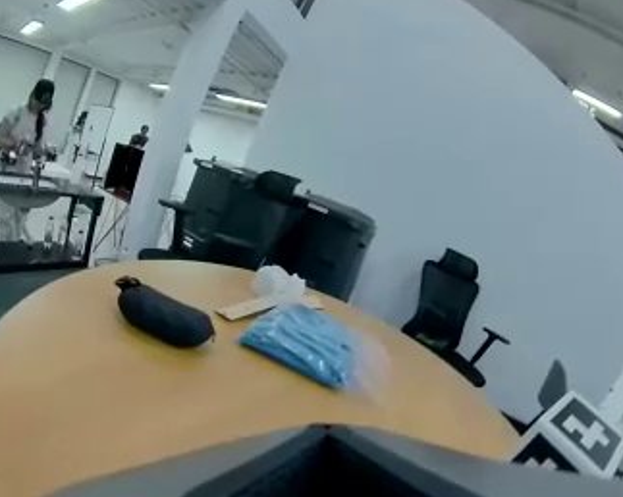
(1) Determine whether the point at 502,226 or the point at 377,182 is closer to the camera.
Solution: The point at 502,226
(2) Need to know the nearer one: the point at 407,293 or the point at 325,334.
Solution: The point at 325,334
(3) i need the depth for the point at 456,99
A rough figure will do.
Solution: About 2.1 m
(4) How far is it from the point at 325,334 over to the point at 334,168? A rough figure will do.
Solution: About 2.1 m
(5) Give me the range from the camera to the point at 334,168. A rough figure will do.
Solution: About 2.5 m
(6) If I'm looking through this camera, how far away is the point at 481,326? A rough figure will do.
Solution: About 2.0 m
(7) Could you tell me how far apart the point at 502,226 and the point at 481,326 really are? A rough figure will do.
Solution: About 0.8 m
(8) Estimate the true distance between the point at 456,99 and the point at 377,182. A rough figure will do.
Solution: About 0.9 m
